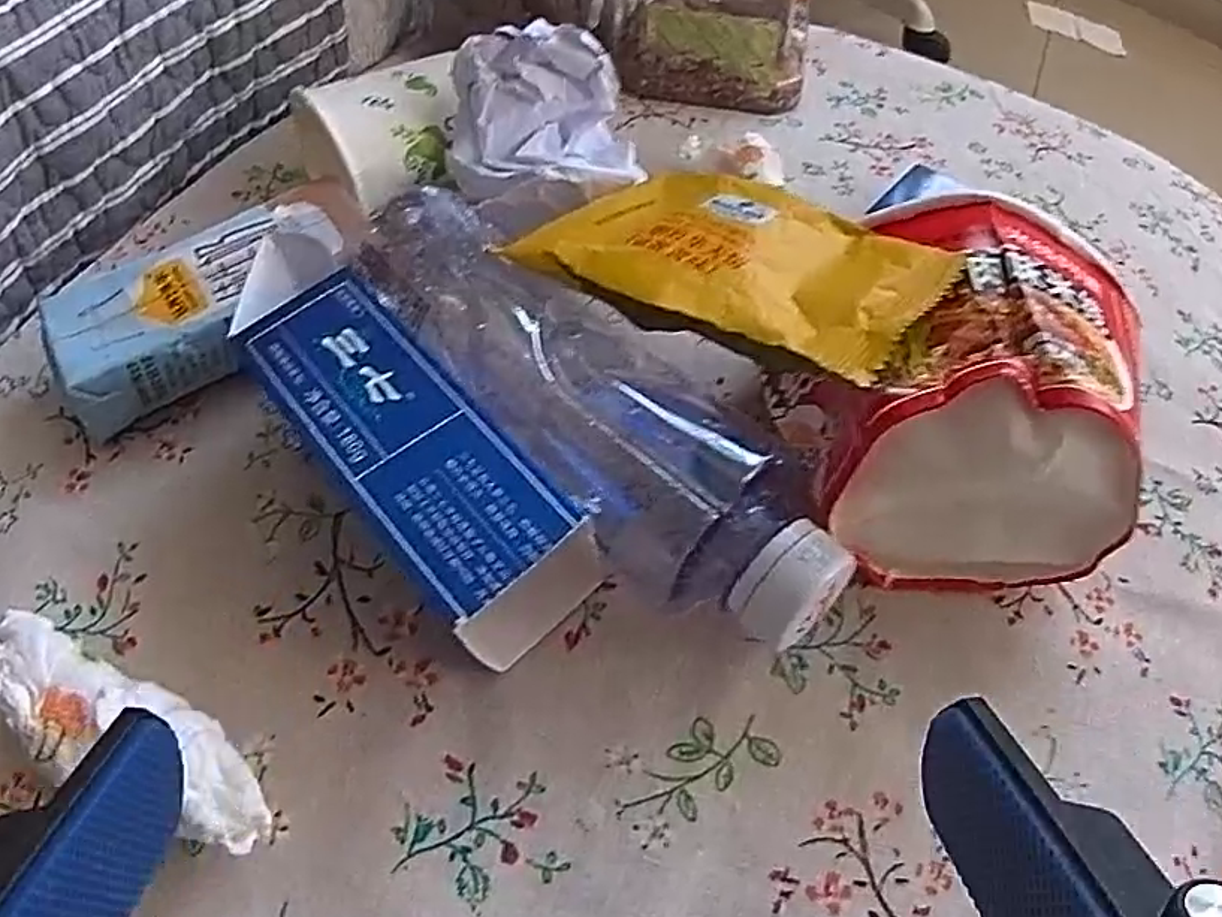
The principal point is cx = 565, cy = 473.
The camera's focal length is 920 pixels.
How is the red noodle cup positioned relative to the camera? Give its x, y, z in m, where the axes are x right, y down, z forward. [0.108, 0.000, 0.211]
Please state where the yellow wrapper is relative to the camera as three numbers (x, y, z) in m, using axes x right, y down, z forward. [0.048, -0.055, 0.240]
